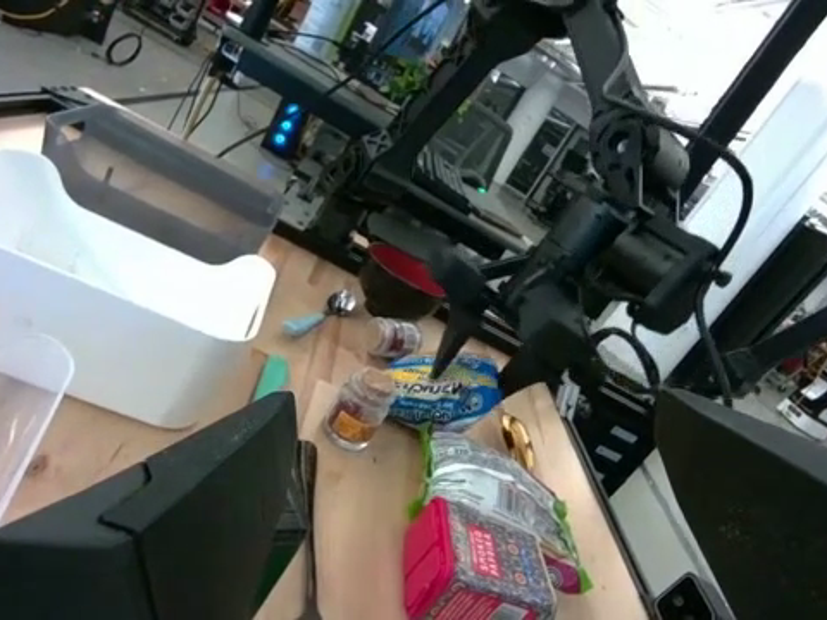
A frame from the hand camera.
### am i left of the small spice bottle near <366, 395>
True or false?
False

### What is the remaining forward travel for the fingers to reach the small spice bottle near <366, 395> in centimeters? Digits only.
27.7

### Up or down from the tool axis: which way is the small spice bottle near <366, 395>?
down

